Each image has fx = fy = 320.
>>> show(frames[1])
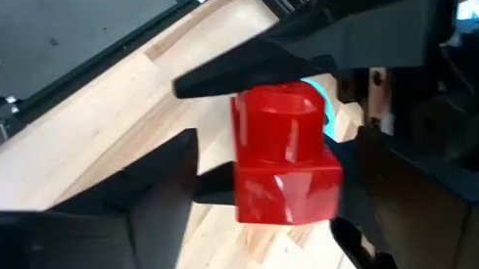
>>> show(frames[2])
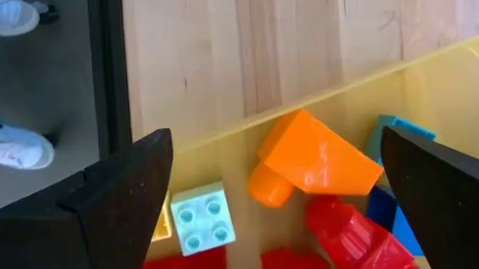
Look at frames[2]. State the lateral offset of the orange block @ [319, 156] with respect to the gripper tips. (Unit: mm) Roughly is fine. It comes to 26 mm to the right.
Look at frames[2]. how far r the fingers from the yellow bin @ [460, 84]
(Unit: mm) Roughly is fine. My estimate: 187 mm.
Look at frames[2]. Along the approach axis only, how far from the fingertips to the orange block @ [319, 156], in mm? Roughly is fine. 58 mm more.
